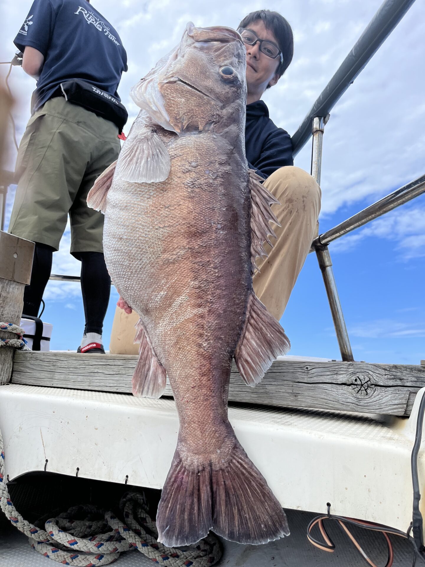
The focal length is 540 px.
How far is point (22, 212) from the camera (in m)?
1.75
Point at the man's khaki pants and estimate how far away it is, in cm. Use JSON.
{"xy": [277, 260], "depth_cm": 145.1}
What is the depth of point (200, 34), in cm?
127.2
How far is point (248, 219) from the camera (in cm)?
112.1
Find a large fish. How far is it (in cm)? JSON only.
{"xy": [195, 278], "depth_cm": 104.3}
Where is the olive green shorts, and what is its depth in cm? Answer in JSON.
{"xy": [62, 175], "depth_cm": 180.0}
